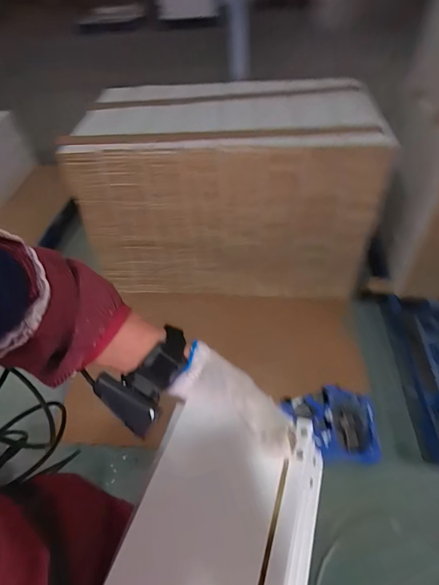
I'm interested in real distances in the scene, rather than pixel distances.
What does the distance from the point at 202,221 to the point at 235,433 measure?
0.994 metres

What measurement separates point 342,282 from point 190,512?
123.2 centimetres

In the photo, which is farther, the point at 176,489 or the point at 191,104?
the point at 191,104

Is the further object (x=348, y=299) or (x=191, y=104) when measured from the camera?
(x=348, y=299)

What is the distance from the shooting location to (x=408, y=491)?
1.023m

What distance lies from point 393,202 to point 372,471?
37.96 inches

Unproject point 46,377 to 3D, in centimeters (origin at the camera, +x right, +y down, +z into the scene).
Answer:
(-15.0, 7.4, 31.4)

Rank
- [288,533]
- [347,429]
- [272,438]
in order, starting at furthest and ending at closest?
[347,429] → [272,438] → [288,533]

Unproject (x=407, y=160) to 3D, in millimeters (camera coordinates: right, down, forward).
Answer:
(669, -468, 1288)

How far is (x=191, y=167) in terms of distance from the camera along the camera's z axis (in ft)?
3.466

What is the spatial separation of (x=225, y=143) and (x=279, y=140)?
0.508ft

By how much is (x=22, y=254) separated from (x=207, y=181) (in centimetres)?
88.6

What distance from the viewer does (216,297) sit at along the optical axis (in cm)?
146.6

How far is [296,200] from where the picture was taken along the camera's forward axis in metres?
1.163

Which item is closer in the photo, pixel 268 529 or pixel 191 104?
pixel 268 529

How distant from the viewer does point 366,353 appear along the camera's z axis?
146.4 centimetres

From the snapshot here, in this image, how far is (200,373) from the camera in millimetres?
347

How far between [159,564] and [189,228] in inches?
42.36

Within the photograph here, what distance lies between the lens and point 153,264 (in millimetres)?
1346

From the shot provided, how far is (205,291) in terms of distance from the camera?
1465 millimetres

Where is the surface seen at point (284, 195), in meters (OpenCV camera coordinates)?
(0.208, -0.307, 1.151)

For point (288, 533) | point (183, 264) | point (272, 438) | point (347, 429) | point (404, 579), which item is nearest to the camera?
point (288, 533)

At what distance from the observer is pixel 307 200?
1.159 m
